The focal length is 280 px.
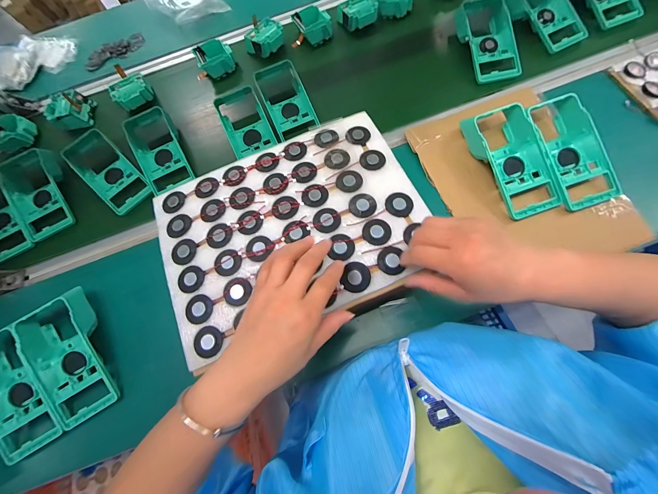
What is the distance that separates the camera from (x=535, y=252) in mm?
248

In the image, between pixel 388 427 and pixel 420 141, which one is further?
pixel 420 141

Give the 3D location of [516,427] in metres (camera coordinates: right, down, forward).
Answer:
(0.132, 0.128, 0.196)

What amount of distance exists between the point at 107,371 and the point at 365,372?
0.394 m

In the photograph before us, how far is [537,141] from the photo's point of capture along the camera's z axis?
433 mm

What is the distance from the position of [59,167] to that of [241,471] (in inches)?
26.78

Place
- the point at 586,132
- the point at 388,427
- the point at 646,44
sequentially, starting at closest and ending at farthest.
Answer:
the point at 388,427 → the point at 586,132 → the point at 646,44

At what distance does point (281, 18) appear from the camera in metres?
0.640

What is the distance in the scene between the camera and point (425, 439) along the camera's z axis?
0.217 m

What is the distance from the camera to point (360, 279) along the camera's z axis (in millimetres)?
309

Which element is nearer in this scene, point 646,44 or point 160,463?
point 160,463

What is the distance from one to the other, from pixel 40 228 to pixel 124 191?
0.556 feet

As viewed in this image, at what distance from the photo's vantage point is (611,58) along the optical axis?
0.514 metres

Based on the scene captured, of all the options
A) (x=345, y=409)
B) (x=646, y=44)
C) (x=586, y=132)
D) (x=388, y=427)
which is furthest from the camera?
(x=646, y=44)

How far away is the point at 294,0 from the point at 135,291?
64.93 inches

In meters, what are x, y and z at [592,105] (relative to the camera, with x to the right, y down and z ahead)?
(0.504, -0.270, 0.530)

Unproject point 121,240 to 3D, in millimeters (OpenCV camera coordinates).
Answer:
(-399, -13, 534)

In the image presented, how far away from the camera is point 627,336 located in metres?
0.253

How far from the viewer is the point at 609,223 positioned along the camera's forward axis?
41.7cm

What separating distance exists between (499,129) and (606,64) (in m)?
0.249

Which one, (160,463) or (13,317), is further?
(13,317)

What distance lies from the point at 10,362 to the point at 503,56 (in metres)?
1.031

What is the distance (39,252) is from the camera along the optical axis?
0.518 meters
